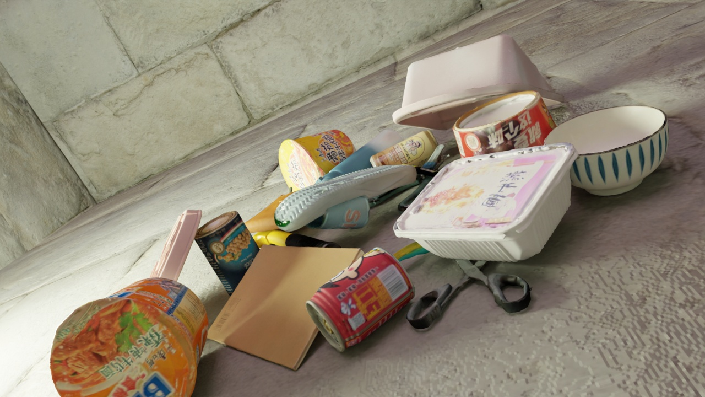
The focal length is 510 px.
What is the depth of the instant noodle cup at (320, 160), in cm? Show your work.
Endpoints: (280, 169), (351, 141)
Physical size ≈ 15.0 cm
Size in pixels = √((351 − 280)² + (169 − 141)²) = 76 px
Depth = focal length × physical size / size in pixels = 510 × 15.0 / 76 = 100.7 cm
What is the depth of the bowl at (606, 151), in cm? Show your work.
Endpoints: (544, 141), (668, 140)
Physical size ≈ 13.2 cm
Size in pixels = √((668 − 544)² + (141 − 140)²) = 124 px
Depth = focal length × physical size / size in pixels = 510 × 13.2 / 124 = 54.3 cm
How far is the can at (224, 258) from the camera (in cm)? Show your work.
Endpoints: (201, 226), (238, 284)
Physical size ≈ 10.3 cm
Size in pixels = √((238 − 201)² + (284 − 226)²) = 69 px
Depth = focal length × physical size / size in pixels = 510 × 10.3 / 69 = 76.1 cm
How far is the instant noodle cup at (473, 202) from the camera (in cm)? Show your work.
Endpoints: (393, 226), (571, 198)
Physical size ≈ 18.9 cm
Size in pixels = √((571 − 393)² + (226 − 198)²) = 180 px
Depth = focal length × physical size / size in pixels = 510 × 18.9 / 180 = 53.5 cm
